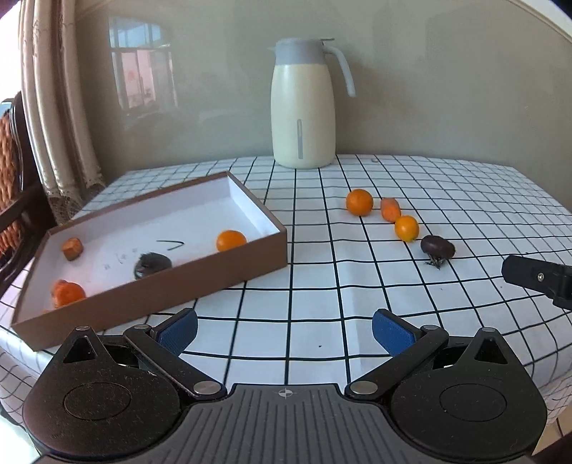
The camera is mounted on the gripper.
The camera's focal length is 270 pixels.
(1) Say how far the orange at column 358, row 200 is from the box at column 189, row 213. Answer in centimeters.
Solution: 24.8 cm
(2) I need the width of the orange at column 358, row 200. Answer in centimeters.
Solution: 3.8 cm
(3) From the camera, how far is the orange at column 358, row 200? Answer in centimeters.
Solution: 34.6 cm
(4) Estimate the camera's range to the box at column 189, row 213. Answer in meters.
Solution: 0.389 m
